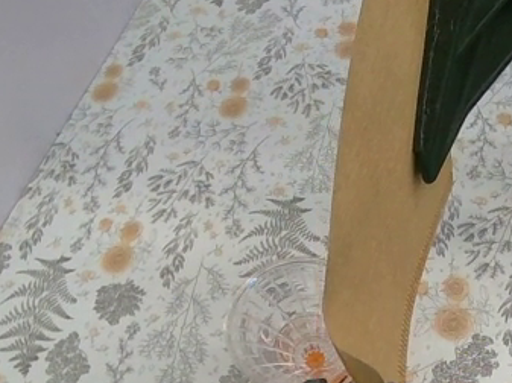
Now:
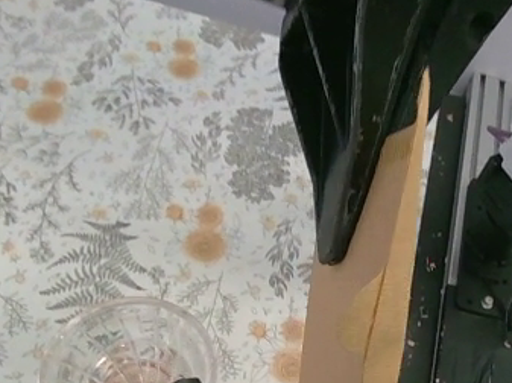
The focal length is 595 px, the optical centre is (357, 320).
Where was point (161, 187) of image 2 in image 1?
[331, 162]
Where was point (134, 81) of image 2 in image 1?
[305, 68]
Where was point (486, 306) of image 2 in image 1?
out of view
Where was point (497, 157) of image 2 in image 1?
out of view
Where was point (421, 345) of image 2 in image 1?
out of view
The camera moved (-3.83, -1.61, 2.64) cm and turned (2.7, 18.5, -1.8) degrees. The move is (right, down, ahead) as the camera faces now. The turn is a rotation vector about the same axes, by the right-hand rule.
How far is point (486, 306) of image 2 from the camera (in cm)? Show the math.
Match in image 1: out of view, so can't triangulate
Depth ≈ 68.2 cm
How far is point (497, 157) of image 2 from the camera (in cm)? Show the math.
Match in image 1: out of view, so can't triangulate
Depth ≈ 60.1 cm
